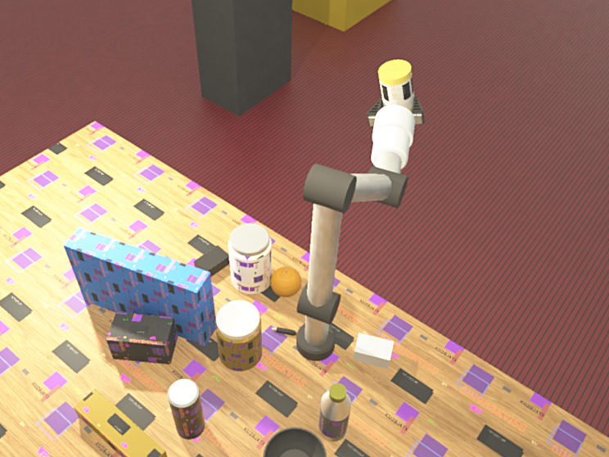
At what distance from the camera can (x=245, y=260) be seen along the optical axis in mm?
1267

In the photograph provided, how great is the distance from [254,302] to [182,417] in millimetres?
342

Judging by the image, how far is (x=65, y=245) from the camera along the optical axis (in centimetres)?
119.8

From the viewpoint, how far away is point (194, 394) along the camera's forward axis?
1.047m

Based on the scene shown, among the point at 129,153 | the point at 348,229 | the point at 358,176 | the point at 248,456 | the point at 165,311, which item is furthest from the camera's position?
the point at 348,229

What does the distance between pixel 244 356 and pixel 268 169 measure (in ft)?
5.223

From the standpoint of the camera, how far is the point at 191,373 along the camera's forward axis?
1223 mm

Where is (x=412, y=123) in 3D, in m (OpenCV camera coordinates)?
(0.212, -0.205, 1.208)

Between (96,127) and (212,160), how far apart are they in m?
1.006

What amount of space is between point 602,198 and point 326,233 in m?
2.056

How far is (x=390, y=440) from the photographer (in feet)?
3.751

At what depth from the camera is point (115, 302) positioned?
1.281 metres

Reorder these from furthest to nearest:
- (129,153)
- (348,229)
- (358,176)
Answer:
(348,229), (129,153), (358,176)

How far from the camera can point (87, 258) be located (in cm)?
119.6

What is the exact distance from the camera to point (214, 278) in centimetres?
138.6

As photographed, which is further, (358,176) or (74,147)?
(74,147)

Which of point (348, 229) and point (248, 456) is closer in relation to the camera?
point (248, 456)

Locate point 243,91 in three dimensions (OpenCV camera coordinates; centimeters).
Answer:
(-28.3, -63.6, 286.9)

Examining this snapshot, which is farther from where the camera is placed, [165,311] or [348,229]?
[348,229]

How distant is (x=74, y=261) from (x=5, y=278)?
0.251m

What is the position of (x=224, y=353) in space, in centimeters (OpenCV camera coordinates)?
(-15.3, 24.0, 119.0)

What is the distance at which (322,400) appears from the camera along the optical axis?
1.079 m

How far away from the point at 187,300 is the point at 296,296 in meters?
0.283
